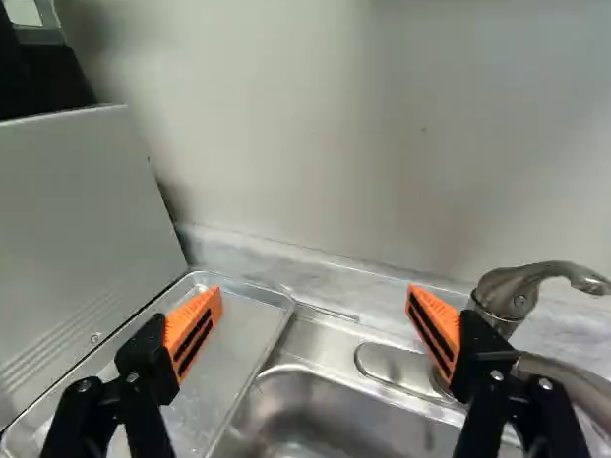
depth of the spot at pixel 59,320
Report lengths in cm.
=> It's 28.8 cm away.
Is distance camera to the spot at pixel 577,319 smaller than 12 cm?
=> No.
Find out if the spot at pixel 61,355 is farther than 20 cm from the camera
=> Yes.
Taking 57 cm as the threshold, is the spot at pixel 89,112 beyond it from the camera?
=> No.
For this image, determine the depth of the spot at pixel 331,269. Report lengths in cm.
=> That's 40.0 cm.
